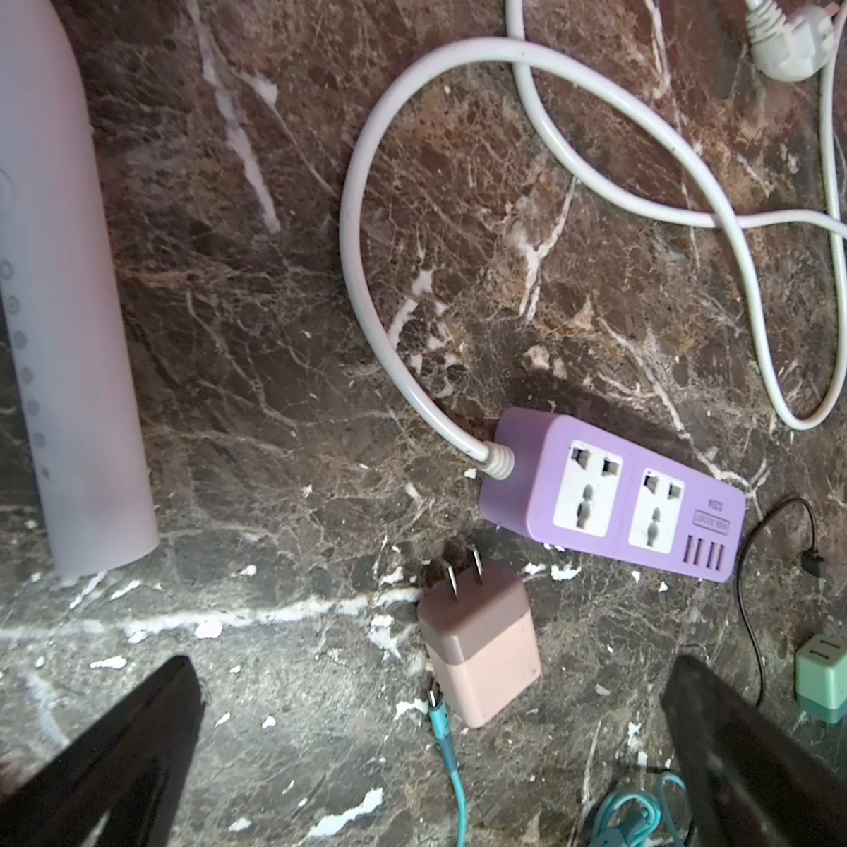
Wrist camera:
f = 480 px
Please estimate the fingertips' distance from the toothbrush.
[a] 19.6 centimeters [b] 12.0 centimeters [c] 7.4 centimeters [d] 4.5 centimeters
b
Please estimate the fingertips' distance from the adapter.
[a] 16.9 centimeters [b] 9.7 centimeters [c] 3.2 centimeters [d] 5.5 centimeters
b
